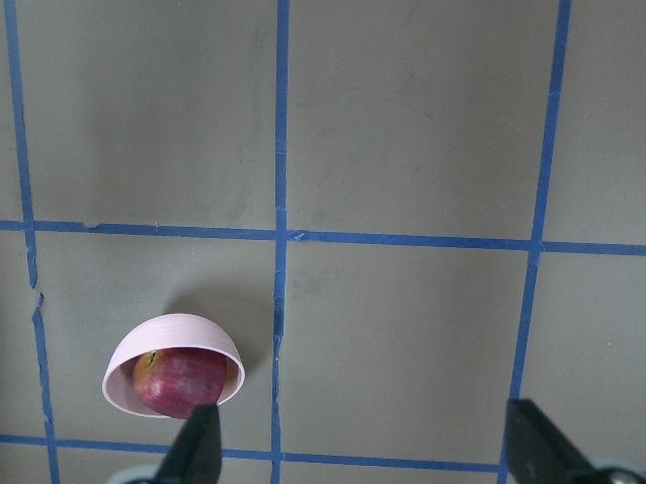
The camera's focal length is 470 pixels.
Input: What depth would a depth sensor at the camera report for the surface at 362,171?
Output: Maybe 42.5 centimeters.
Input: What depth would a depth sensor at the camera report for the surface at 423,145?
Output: Maybe 41.7 centimeters.
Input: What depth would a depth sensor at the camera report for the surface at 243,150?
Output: Maybe 42.5 centimeters.
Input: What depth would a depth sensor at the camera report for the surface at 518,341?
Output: Maybe 45.3 centimeters.
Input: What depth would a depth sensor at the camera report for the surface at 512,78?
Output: Maybe 40.2 centimeters.
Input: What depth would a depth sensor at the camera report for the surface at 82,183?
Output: Maybe 44.0 centimeters.
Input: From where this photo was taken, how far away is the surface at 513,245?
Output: Somewhere near 43.3 centimeters.
